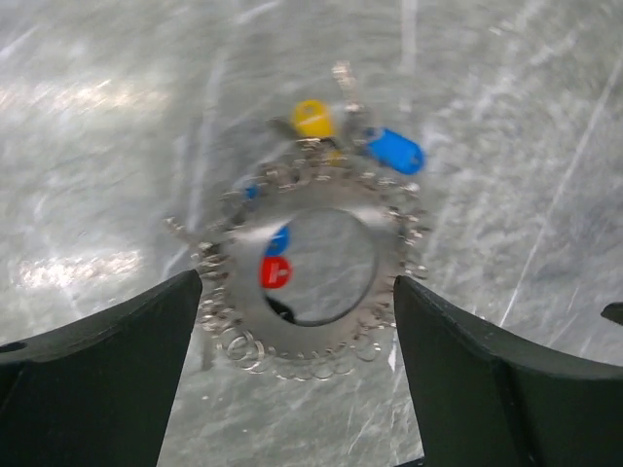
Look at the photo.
1. If you extend the line from the red key at [275, 267] through the blue key at [394, 151] beyond the blue key at [394, 151], does it keep heading right or left horizontally?
right
2. Calling sorted(objects, key=lambda o: o.y) on pixel coordinates with y pointing down, which is last, the red key at [275, 267] or the blue key at [394, 151]?
the red key
3. If I poke the left side of the blue key at [394, 151], as seen in the image, does it move closer to the red key at [275, 267]?
no
4. Scanning this photo from top to bottom, which do you reach first, the red key at [275, 267] or the blue key at [394, 151]?
the blue key
